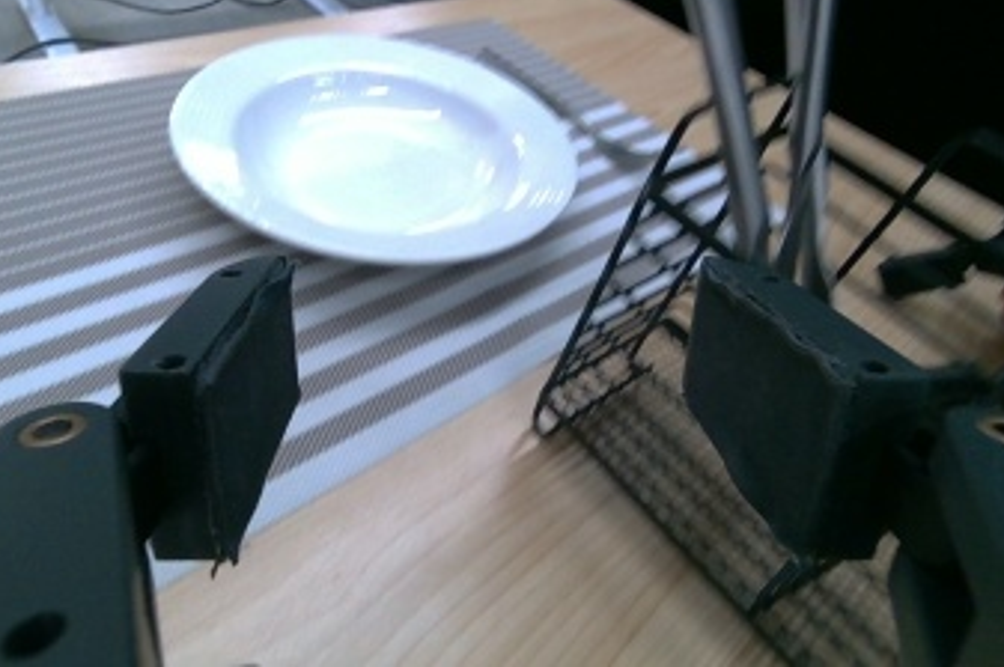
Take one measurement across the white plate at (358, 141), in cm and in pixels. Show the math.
Physical span ≈ 20.5 cm
Edge pixels: (174, 150), (573, 150)
Span in pixels = 573 - 174 = 399 px
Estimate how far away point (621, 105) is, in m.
0.483
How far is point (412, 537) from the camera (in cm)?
22.7
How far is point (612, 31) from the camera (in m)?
0.582
